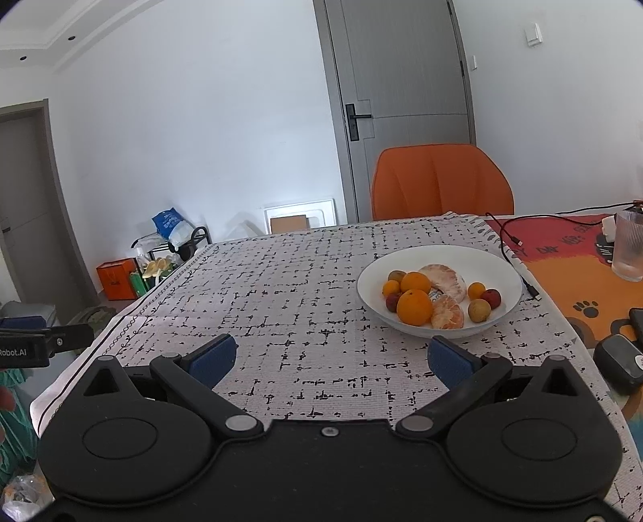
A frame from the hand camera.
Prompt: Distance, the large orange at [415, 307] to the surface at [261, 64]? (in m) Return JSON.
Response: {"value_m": 1.87}

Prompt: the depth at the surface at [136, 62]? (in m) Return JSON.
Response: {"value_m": 1.50}

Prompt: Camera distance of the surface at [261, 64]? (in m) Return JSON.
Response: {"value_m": 1.54}

